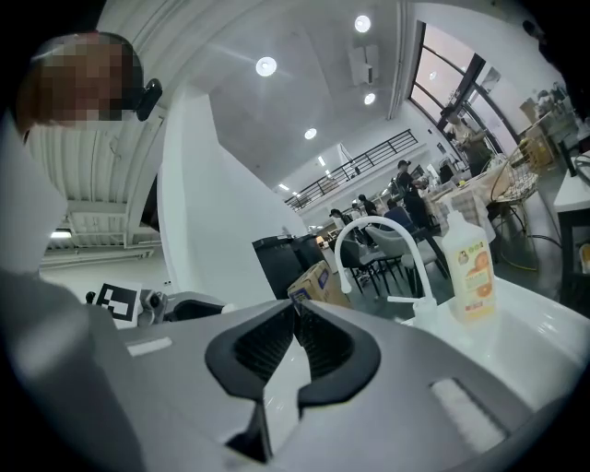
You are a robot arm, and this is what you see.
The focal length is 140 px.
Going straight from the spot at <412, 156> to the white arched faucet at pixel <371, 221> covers 21.6 ft.
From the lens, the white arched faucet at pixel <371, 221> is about 0.9 ft away.
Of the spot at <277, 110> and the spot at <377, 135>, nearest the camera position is the spot at <277, 110>.
